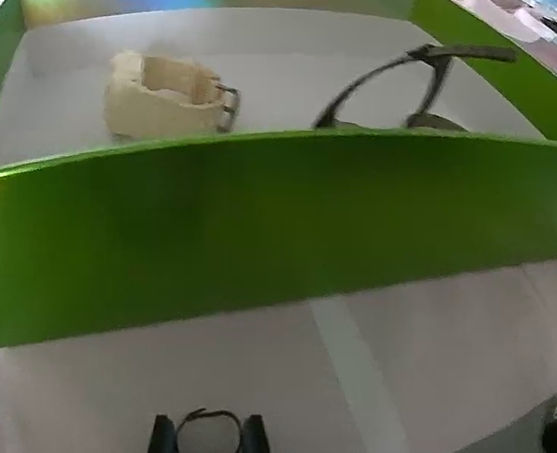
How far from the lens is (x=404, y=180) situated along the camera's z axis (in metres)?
0.128

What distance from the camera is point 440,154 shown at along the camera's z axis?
0.124m

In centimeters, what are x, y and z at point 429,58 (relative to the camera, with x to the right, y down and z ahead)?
(6.4, -7.2, 17.2)

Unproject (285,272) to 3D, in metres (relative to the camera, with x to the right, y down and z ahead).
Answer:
(0.002, 0.015, 0.144)

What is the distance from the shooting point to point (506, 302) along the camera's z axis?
0.595 feet

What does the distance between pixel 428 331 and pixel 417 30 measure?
244 mm

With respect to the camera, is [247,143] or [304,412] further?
[304,412]

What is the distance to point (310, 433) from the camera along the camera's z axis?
12.8cm

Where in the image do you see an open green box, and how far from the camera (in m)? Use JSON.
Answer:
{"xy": [242, 245], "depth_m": 0.128}

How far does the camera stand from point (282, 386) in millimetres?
138

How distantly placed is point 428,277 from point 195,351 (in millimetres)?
100

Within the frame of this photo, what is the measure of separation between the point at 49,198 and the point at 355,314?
0.113 metres

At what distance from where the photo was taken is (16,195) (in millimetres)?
90

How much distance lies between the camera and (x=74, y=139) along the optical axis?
0.207 m

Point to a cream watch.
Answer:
(165, 94)

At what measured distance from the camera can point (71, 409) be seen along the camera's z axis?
11.8 centimetres

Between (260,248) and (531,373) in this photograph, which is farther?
(531,373)

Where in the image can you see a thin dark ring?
(209,444)

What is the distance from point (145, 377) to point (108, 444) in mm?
25

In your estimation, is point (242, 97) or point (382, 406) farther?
point (242, 97)
